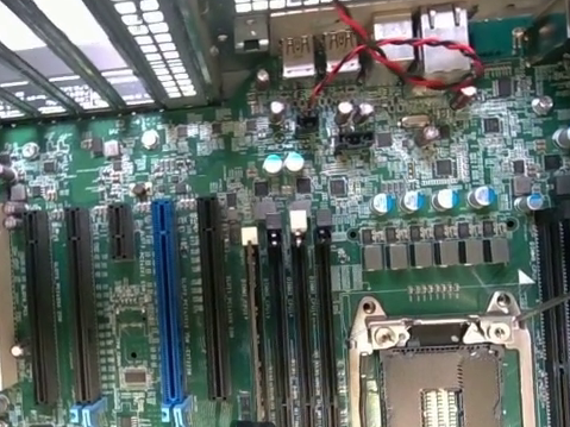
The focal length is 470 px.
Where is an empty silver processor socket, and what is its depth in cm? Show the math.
Location: (442, 408)
Edge pixels: (350, 396), (534, 391)
Span in pixels = sqrt((534 - 350)^2 + (396 - 391)^2) = 184 px
True span ≈ 7.8 cm
Distance = focal length * true span / span in pixels = 470 * 7.8 / 184 = 19.9 cm
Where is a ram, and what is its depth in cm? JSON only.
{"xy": [254, 324], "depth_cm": 20.8}
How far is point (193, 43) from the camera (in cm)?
15.6
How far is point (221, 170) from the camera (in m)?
0.214
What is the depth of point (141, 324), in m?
0.218
